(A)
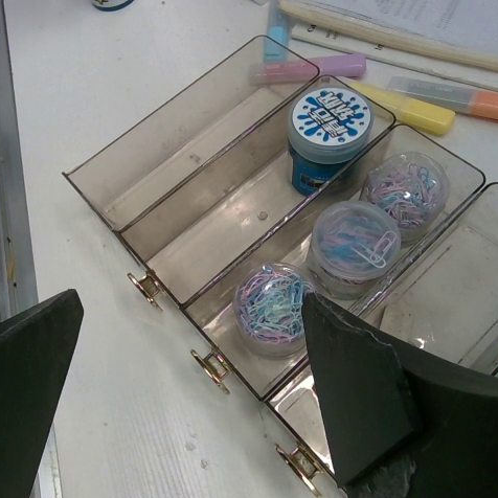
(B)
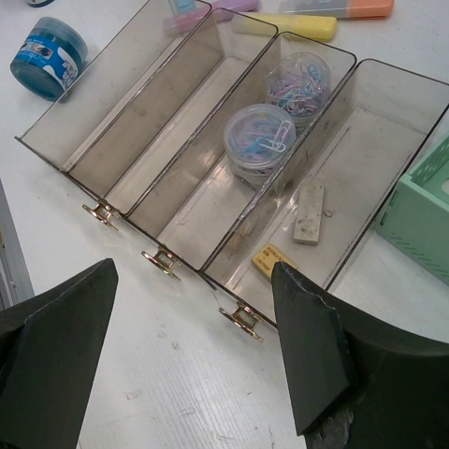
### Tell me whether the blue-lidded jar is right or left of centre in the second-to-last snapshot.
Right.

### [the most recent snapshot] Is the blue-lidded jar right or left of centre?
Left.

